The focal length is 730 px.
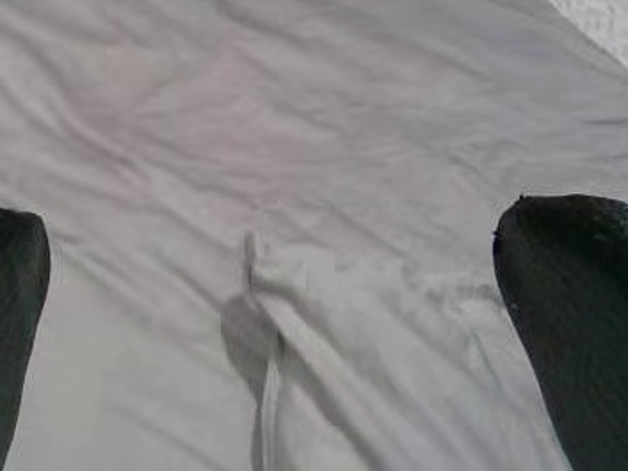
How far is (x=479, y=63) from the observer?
0.814m

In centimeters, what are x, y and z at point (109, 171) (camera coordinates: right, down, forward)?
(-17.9, -5.6, 61.7)

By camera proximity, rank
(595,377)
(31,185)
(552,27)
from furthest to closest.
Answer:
(552,27)
(31,185)
(595,377)

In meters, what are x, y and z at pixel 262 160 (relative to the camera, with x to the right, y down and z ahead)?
(-0.047, -0.068, 0.652)

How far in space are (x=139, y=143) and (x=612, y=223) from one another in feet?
1.991

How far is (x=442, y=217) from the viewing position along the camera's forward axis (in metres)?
0.608

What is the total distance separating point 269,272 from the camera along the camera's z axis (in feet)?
1.475

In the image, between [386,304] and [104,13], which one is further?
[104,13]

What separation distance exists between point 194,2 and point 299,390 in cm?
61.8

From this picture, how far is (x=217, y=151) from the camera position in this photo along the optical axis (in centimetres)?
65.8

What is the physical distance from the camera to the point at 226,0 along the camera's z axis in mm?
887

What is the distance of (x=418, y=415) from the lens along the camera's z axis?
1.336ft

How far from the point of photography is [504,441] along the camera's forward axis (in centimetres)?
43.4

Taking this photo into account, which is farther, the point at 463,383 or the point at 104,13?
the point at 104,13

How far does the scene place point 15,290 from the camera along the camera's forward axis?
0.288 feet

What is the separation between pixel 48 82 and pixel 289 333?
446mm

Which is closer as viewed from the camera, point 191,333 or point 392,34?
point 191,333

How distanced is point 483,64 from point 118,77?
15.74 inches

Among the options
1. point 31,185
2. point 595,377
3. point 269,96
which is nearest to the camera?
point 595,377

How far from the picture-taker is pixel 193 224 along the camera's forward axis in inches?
22.60

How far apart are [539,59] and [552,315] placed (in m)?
0.792

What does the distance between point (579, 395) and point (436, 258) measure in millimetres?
482

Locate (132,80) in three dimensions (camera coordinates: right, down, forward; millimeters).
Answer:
(-191, -163, 735)
